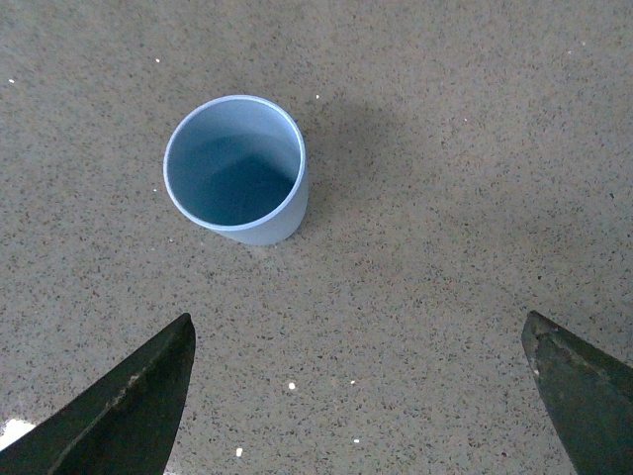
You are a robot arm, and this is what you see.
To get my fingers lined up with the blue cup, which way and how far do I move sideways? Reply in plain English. Around 6.5 cm left.
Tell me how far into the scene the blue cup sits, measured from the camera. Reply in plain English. Close to 27.4 cm.
